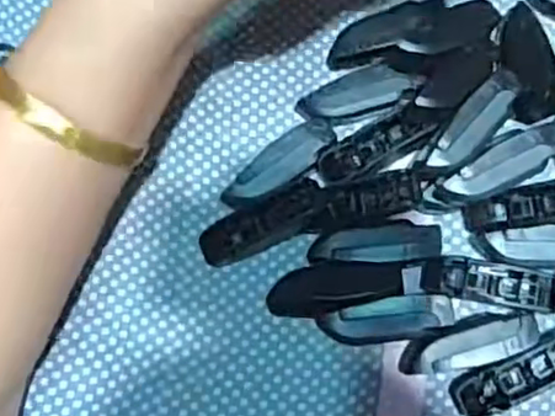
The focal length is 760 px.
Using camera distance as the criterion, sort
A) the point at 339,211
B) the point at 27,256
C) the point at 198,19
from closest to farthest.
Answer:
the point at 198,19, the point at 27,256, the point at 339,211

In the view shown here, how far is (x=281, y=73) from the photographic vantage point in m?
0.348

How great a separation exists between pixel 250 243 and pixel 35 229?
0.090m

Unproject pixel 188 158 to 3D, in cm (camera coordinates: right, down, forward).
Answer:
(-3.9, -2.3, 34.6)

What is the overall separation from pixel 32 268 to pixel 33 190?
1.33 inches

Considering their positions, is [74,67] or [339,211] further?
[339,211]

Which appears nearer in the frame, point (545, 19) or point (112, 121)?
point (112, 121)

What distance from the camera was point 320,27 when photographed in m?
0.350

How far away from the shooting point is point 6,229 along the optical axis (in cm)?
27.5

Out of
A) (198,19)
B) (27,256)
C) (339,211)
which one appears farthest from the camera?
(339,211)

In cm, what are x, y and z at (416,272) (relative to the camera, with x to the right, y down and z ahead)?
(5.8, 2.7, 31.4)

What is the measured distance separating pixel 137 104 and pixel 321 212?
102mm

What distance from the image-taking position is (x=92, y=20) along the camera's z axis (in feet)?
0.789

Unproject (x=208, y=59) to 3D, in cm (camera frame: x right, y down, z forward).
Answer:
(-3.1, -6.9, 35.3)

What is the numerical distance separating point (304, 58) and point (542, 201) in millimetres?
125

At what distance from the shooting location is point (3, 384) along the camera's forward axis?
301 millimetres

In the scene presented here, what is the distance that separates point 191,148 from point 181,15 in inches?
4.53

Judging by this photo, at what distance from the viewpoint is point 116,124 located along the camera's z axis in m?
0.259

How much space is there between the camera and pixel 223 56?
35.3 cm

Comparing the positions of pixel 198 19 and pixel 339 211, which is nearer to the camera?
pixel 198 19

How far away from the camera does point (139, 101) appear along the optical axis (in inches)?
10.19

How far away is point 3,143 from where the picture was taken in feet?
0.852

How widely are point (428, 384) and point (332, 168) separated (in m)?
0.100
